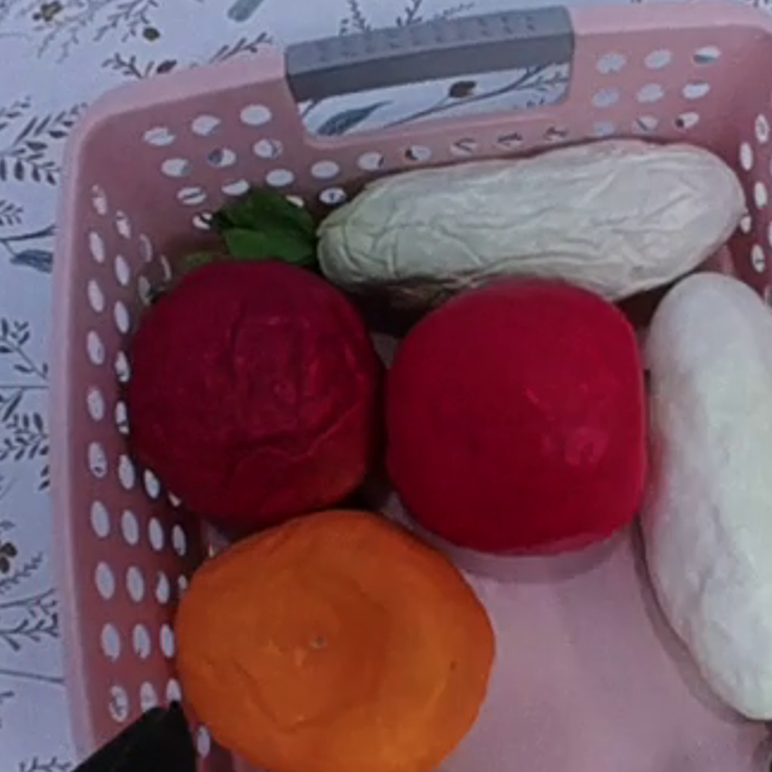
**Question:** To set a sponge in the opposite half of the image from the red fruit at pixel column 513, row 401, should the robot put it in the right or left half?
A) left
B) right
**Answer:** A)

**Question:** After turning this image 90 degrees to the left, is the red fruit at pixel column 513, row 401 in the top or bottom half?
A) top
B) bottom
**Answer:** A)

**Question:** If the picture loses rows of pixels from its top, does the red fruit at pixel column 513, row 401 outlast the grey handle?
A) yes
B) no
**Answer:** A)

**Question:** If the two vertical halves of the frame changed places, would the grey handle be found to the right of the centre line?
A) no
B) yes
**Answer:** A)

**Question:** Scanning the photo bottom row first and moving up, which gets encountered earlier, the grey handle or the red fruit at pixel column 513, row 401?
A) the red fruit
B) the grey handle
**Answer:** A)

